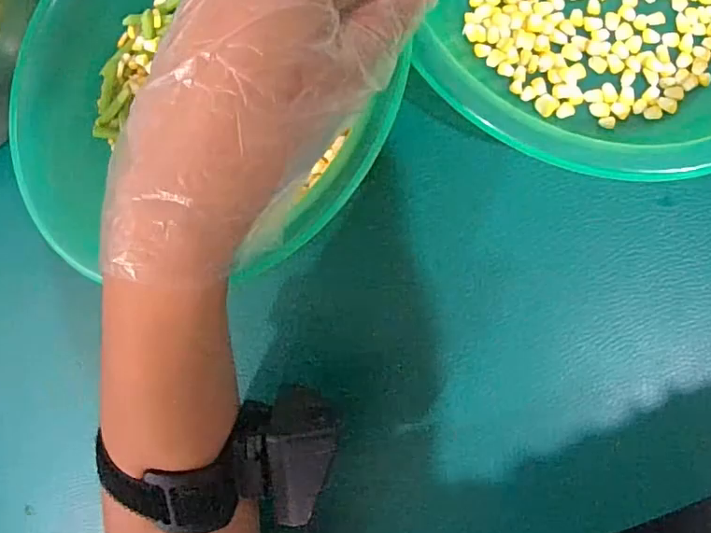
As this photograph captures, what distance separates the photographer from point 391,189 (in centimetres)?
30.7

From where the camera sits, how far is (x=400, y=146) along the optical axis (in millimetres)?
307

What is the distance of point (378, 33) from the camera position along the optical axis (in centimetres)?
18.4

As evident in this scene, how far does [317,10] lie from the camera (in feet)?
0.525

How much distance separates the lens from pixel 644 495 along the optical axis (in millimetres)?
279

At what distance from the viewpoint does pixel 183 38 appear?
16.2cm

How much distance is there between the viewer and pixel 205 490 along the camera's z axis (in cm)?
21.5

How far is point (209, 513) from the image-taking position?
219 millimetres

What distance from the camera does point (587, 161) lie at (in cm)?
22.8
